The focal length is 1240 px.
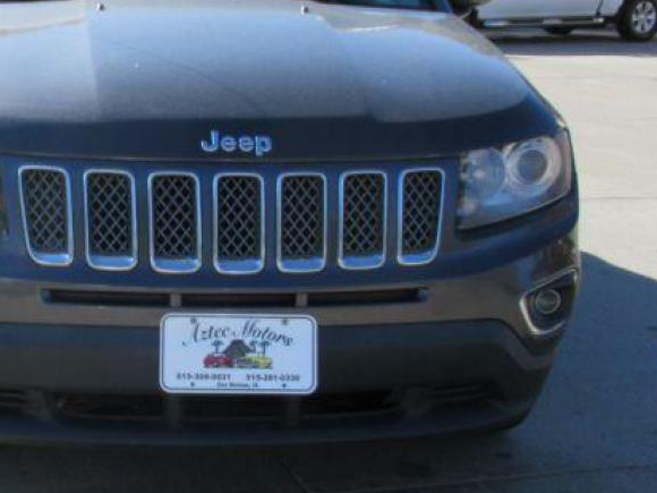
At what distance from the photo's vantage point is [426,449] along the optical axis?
3824 mm

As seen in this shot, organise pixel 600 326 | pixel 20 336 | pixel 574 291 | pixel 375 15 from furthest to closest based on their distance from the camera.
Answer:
pixel 600 326, pixel 375 15, pixel 574 291, pixel 20 336

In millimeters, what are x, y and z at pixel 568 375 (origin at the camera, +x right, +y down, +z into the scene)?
(830, 453, 4483)

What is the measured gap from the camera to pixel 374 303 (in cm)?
280

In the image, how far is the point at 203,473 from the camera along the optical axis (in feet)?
11.5

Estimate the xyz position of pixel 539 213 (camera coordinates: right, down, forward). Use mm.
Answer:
(502, -79, 3071)

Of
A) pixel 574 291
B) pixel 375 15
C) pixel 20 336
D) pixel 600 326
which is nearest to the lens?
pixel 20 336

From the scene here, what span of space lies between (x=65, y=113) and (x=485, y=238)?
1011 mm

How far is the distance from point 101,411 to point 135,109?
2.27 feet

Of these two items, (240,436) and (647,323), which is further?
(647,323)

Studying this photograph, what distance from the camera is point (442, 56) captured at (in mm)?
3323

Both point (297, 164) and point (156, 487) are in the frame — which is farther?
point (156, 487)

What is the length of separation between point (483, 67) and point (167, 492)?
4.67 ft

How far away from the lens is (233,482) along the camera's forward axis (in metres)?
3.48

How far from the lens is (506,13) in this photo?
18299mm

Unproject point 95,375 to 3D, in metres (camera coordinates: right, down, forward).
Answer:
(-0.51, 0.28, 2.66)

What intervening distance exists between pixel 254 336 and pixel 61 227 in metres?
0.48

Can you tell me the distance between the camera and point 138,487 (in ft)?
11.2

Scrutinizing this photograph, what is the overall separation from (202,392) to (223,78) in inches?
29.3

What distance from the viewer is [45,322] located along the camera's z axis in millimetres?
2633

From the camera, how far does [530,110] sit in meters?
3.15

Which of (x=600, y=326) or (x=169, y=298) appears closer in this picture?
(x=169, y=298)

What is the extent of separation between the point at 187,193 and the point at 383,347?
554 millimetres
